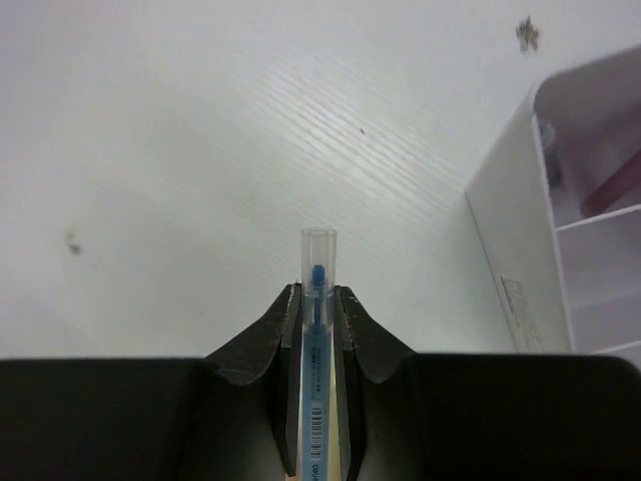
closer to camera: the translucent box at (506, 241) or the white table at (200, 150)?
the translucent box

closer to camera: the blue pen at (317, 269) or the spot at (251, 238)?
the blue pen at (317, 269)

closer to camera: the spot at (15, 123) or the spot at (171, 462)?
the spot at (171, 462)

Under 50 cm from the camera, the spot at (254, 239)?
yes

